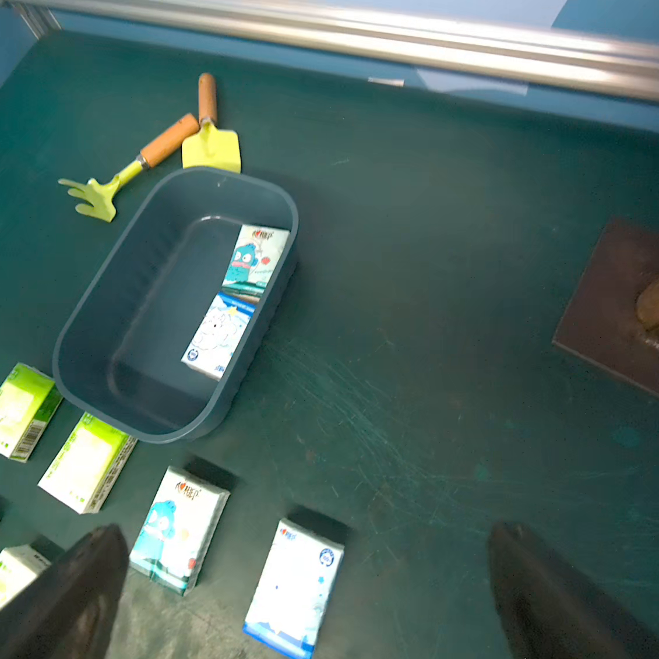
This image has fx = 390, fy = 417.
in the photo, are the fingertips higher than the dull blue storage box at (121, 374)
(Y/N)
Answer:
N
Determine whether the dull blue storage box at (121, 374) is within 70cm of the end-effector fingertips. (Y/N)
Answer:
Y
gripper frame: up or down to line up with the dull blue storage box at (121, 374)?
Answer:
down
